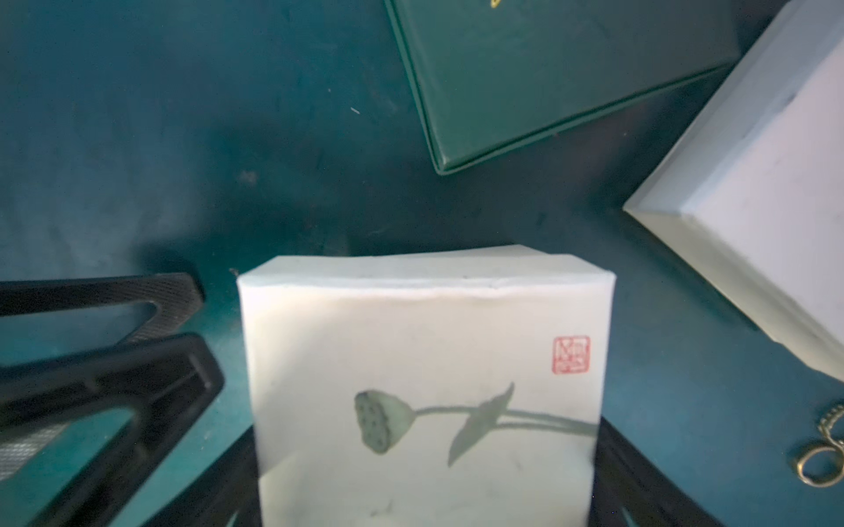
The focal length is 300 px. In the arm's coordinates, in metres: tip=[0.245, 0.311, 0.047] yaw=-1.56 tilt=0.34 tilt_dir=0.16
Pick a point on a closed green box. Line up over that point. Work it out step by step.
Closed green box: pixel (547, 68)
Going straight down, the gripper lands at: (422, 423)
Error right in the picture ≈ 0.033 m
Error up in the picture ≈ 0.099 m
Picture right, in the arm's axes = (cos(yaw), sin(yaw)) = (cos(-1.56), sin(-1.56)) = (0.011, -1.000)
Picture up, in the arm's axes = (-sin(yaw), cos(yaw)) = (1.000, 0.011)
Move = error right · picture right + error up · picture up = 0.033 · (0.011, -1.000) + 0.099 · (1.000, 0.011) = (0.099, -0.032) m
Target = tip + move = (0.245, 0.311) + (0.099, -0.032) = (0.344, 0.279) m
Distance to move = √(0.099² + (-0.032)²) = 0.104 m
Lined up to begin with (within 0.02 m)? 0.104 ≥ 0.02, so no
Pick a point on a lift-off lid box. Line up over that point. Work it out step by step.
Lift-off lid box: pixel (423, 341)
Going straight down, the gripper lands at: (422, 423)
Error right in the picture ≈ 0.000 m
Error up in the picture ≈ 0.034 m
Picture right, in the arm's axes = (cos(yaw), sin(yaw)) = (cos(-1.56), sin(-1.56)) = (0.011, -1.000)
Picture up, in the arm's axes = (-sin(yaw), cos(yaw)) = (1.000, 0.011)
Move = error right · picture right + error up · picture up = 0.000 · (0.011, -1.000) + 0.034 · (1.000, 0.011) = (0.034, 0.000) m
Target = tip + move = (0.245, 0.311) + (0.034, 0.000) = (0.279, 0.311) m
Distance to move = √(0.034² + 0.000²) = 0.034 m
Lined up to begin with (within 0.02 m)? 0.034 ≥ 0.02, so no
